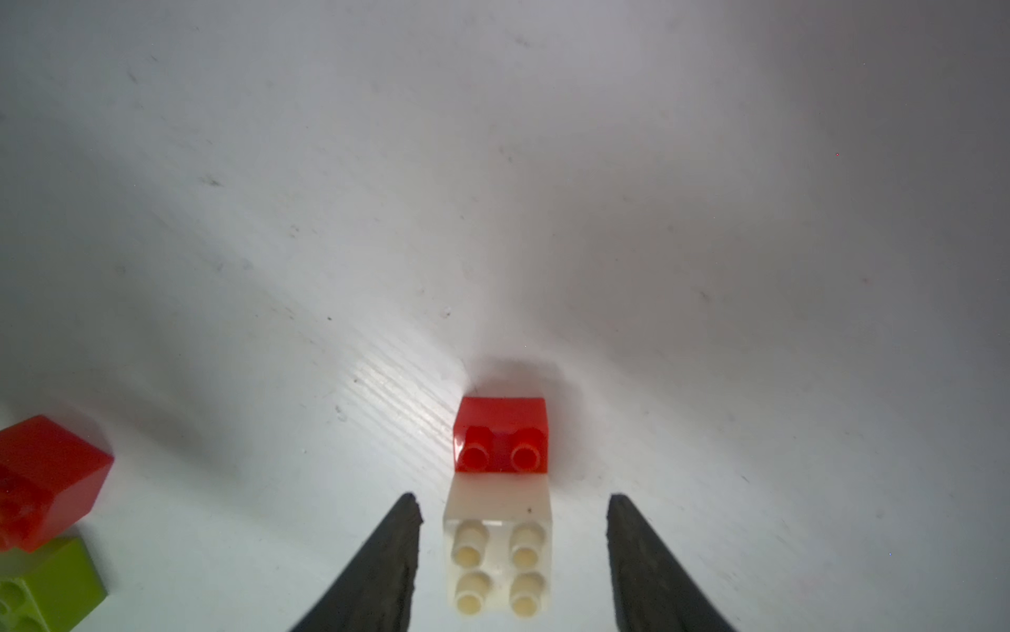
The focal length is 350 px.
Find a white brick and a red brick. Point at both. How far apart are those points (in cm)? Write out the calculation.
White brick: pixel (497, 558), depth ~ 10.3 cm
Red brick: pixel (500, 433), depth ~ 11.3 cm
Difference in the image plane ~ 3.1 cm
Depth difference = 11.3 - 10.3 = 1.0 cm
Straight-line distance = sqrt(difference in the image plane**2 + depth difference**2) = sqrt(3.1**2 + 1.0**2) = 3.3 cm
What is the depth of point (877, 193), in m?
0.11
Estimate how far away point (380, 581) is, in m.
0.07
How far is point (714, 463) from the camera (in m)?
0.14
